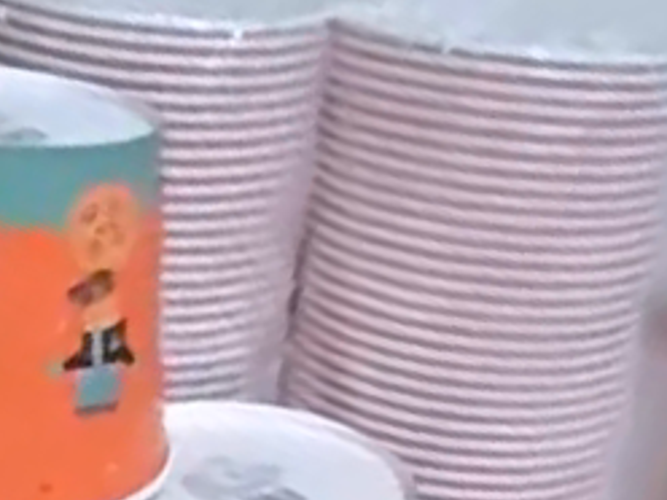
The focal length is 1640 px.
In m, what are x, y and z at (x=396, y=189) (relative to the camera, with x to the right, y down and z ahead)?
(0.027, -0.026, 0.719)

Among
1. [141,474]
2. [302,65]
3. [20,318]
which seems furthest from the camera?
[302,65]

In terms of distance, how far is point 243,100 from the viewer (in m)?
0.717

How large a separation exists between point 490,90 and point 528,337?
121mm

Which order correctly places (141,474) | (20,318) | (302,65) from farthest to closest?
(302,65), (141,474), (20,318)

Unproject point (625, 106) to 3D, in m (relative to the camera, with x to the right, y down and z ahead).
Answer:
(0.128, -0.063, 0.727)

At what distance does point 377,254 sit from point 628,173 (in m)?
0.119

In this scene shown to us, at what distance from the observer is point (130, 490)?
0.602 m

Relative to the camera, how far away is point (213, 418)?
0.693 metres

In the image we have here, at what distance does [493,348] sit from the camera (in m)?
0.755

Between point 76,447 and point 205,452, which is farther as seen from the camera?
point 205,452

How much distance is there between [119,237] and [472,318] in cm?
22.8

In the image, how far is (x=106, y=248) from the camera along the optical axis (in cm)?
56.5

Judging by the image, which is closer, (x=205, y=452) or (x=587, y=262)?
(x=205, y=452)

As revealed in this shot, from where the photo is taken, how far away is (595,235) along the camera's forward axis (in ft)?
2.461

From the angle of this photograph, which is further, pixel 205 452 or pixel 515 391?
pixel 515 391

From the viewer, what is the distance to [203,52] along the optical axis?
2.323 ft

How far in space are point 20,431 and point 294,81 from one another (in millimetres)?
236

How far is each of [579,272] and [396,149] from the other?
10.8 cm

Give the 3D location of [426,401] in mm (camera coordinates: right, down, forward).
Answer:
(42, 69, 747)

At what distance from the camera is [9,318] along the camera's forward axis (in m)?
0.548

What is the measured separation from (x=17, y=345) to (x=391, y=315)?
22.6 centimetres

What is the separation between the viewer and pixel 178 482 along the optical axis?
0.645m
